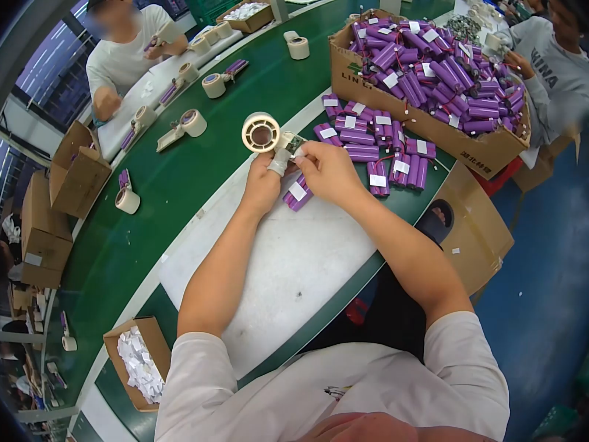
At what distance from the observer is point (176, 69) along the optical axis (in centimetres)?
59.4

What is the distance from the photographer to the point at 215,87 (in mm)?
500

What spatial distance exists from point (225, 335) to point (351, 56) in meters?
0.56

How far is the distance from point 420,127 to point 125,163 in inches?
31.51

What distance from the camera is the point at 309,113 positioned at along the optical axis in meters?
0.47

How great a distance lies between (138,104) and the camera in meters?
0.56

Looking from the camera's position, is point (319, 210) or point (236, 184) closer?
point (319, 210)

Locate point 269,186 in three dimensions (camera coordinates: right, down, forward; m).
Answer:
(-0.038, -0.053, 0.348)

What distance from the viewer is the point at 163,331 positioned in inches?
15.48

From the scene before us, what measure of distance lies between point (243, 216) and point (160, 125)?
1.625 ft

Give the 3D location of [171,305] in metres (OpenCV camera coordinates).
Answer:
(-0.260, 0.179, 0.401)

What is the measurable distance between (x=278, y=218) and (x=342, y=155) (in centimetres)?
16.7

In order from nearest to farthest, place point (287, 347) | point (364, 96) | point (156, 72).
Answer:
point (287, 347), point (364, 96), point (156, 72)

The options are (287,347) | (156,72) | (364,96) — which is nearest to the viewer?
(287,347)

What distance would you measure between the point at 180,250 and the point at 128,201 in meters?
0.21

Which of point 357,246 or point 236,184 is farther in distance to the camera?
point 236,184

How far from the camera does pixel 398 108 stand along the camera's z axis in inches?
14.34

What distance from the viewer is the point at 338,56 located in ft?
1.09

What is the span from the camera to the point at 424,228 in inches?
27.93

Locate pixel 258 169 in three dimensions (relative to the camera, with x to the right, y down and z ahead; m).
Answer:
(-0.058, -0.080, 0.348)

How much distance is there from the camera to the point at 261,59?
1.826ft

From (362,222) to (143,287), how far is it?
1.600ft
